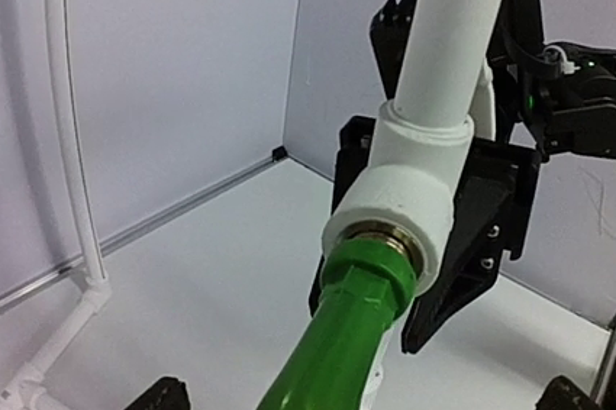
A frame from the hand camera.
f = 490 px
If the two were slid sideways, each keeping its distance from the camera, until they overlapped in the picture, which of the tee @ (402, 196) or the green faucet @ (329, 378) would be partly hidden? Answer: The tee.
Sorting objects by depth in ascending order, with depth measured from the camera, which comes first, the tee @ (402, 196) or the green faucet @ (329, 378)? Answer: The green faucet.
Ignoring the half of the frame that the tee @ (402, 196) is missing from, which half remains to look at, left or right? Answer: Right.
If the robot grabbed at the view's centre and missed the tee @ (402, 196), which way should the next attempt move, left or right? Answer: Right.
